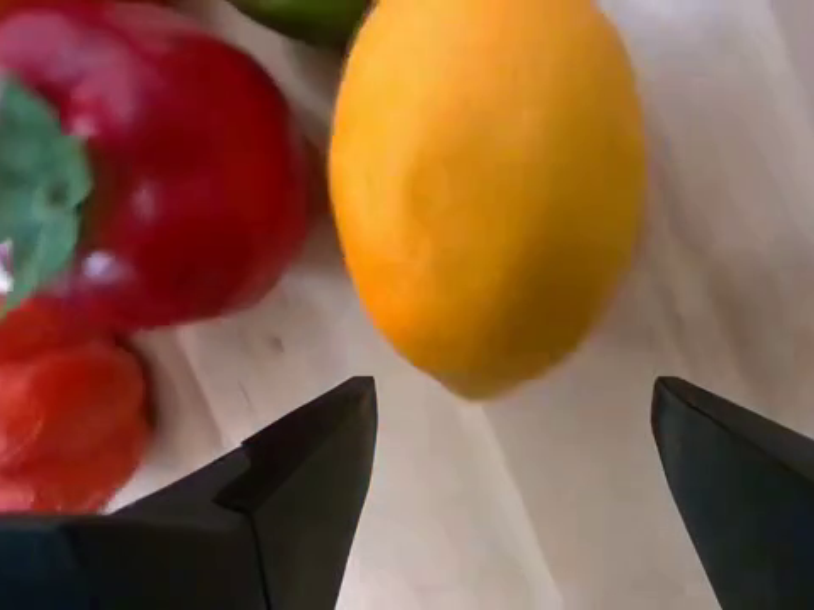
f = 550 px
Query: Shifting the tomato at [122, 136] which way, right or left in the camera view, would widen the horizontal gap between it and the fruit at [489, 163]?
Result: Left
Query: If the fruit at [489, 163] tows the tomato at [122, 136] behind it, which way is the pair heading in the image, left or right?
Result: Right
